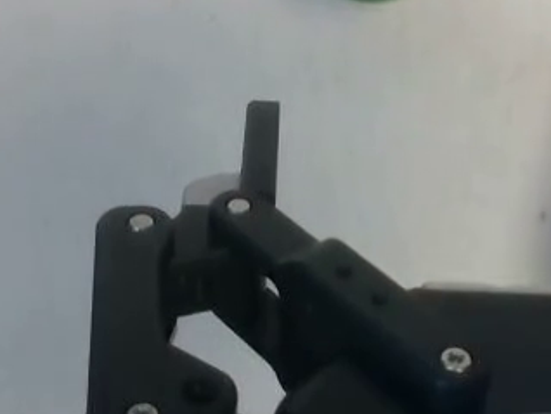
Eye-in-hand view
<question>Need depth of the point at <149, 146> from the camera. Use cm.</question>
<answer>39</answer>
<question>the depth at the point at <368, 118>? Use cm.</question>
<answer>38</answer>
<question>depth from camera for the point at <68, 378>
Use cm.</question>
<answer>45</answer>
